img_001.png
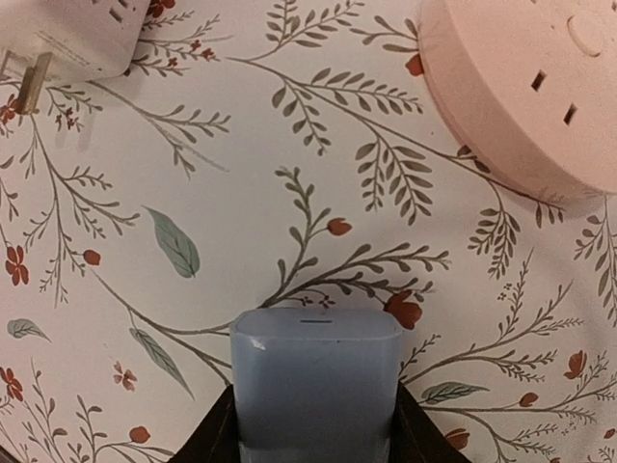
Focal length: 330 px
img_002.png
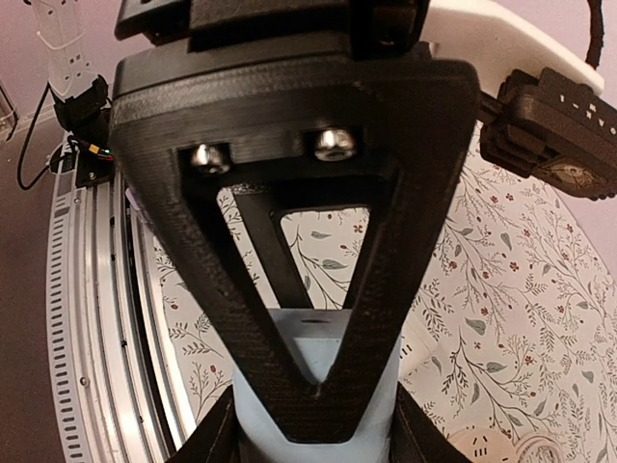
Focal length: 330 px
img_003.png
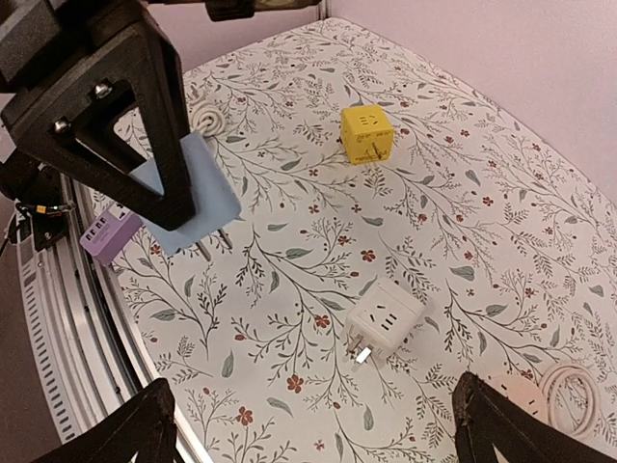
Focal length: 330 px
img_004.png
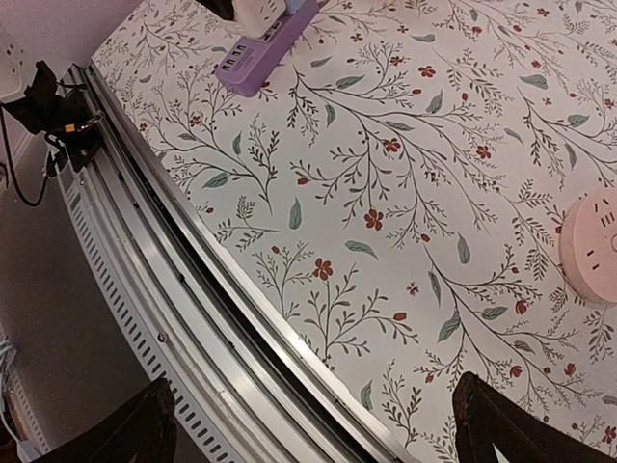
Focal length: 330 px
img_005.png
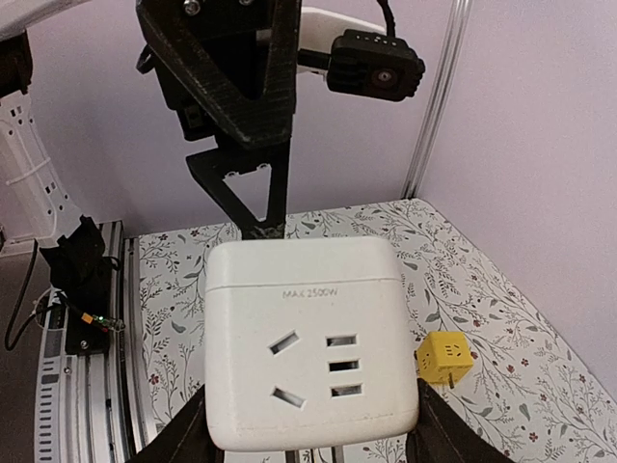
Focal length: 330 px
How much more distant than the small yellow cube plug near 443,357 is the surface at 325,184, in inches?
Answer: 15.0 in.
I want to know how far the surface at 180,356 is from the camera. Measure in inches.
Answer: 16.0 in.
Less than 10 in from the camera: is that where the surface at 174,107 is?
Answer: Yep.
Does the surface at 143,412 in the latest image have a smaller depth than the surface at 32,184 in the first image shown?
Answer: Nope.
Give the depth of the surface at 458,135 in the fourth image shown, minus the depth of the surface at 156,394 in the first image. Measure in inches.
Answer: 7.2 in.
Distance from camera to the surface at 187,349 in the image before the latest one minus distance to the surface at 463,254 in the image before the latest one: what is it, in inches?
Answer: 2.0 in.
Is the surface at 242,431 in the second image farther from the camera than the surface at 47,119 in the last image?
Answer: Nope.
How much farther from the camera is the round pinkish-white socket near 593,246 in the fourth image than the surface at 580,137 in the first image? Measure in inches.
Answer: 5.4 in.
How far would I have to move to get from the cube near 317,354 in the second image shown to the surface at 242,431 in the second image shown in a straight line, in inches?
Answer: 1.3 in.
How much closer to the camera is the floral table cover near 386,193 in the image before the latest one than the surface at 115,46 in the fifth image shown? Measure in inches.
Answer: 5.5 in.
